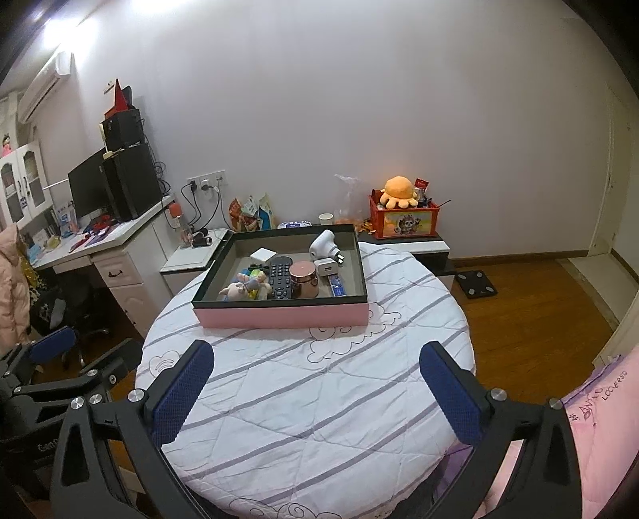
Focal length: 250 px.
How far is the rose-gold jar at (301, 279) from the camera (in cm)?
41.3
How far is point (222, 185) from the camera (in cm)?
125.9
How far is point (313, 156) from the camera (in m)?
1.171
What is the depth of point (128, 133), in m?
0.834
